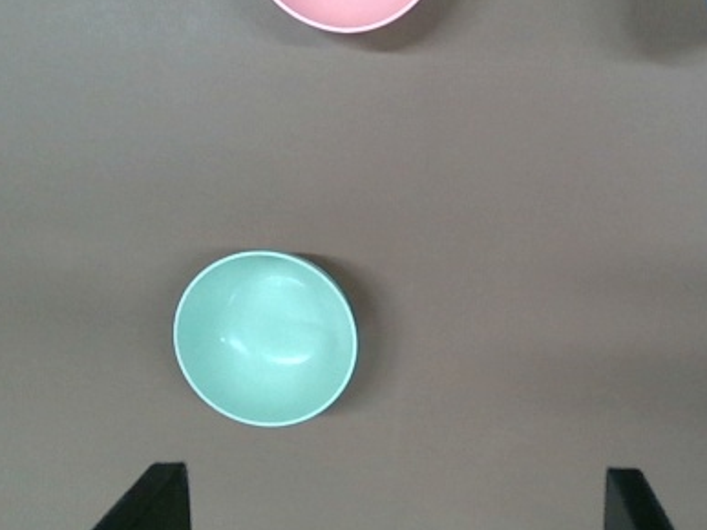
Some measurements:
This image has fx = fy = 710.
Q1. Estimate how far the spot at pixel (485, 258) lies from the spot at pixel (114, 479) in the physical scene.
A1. I'd say 36.9 cm.

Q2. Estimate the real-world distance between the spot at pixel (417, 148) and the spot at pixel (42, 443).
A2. I'd say 40.5 cm.

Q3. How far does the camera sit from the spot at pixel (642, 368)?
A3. 54.6 cm, roughly.

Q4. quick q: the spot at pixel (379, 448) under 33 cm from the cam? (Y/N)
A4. N.

